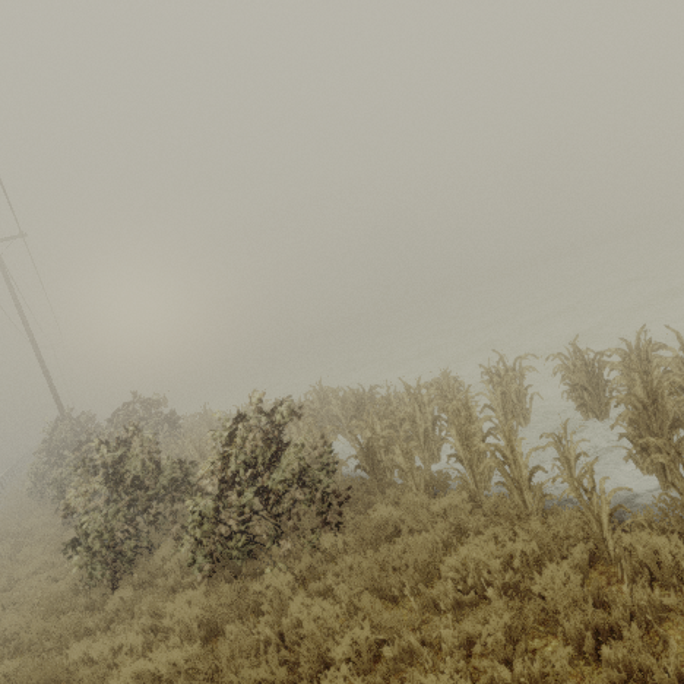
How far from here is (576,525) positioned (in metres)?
5.79

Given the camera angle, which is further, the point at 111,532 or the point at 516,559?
the point at 111,532

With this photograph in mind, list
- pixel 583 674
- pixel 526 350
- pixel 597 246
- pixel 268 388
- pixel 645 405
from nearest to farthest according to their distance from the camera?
1. pixel 583 674
2. pixel 645 405
3. pixel 526 350
4. pixel 268 388
5. pixel 597 246

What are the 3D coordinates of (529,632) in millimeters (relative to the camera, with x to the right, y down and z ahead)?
(1953, 3045, 4647)

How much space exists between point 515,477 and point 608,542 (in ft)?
4.54

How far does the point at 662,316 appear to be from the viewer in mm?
16731

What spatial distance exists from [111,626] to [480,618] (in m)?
6.39

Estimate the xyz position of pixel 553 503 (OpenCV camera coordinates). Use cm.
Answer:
(320, 250, 702)

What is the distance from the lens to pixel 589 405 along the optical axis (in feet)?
31.0

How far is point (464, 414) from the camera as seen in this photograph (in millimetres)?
7811

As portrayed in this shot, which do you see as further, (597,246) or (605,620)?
(597,246)

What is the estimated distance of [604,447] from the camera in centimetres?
850

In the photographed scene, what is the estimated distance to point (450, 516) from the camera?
22.8 feet

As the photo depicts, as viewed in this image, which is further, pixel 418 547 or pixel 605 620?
pixel 418 547

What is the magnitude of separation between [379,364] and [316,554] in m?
22.3

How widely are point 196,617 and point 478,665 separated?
4.48m

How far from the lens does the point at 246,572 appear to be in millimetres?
7212

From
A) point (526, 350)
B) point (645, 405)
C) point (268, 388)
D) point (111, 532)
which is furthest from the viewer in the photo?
point (268, 388)

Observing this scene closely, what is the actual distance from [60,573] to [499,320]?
85.4 feet

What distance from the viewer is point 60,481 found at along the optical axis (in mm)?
14242
